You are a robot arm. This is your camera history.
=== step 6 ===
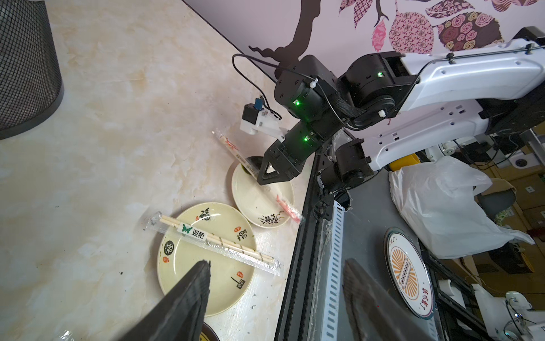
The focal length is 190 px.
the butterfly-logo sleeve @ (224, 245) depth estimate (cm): 30.4
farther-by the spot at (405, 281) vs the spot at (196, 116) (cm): 10.6
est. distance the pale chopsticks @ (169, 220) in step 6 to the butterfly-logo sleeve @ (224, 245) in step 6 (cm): 8.9
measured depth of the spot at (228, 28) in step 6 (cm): 66.2
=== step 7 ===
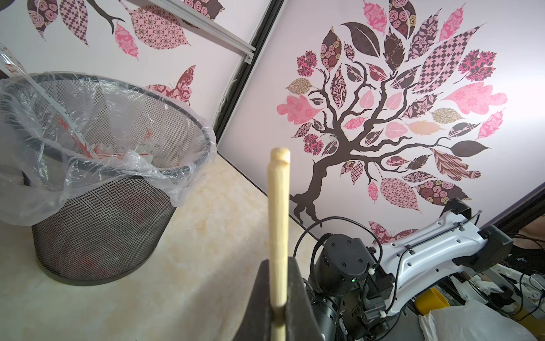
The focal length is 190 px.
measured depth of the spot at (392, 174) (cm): 70.2
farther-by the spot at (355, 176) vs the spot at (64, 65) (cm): 39.0
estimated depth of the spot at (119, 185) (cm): 23.4
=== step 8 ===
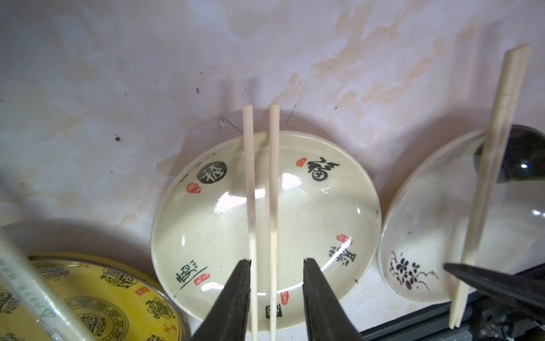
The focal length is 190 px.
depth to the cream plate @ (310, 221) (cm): 14.2
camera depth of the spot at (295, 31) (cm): 10.4
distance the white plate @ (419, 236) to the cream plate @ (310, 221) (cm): 10.4
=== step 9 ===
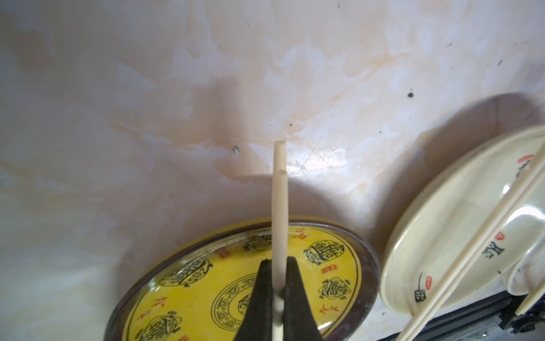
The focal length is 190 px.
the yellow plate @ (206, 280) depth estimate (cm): 10.1
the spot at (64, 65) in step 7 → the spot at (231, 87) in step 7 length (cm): 53.5
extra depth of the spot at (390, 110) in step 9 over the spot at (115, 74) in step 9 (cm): 3.1
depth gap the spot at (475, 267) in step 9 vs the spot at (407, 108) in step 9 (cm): 7.3
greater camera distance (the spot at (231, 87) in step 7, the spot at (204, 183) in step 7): spot at (231, 87) in step 7
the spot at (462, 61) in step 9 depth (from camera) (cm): 9.1
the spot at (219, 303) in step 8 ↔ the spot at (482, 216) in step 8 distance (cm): 18.5
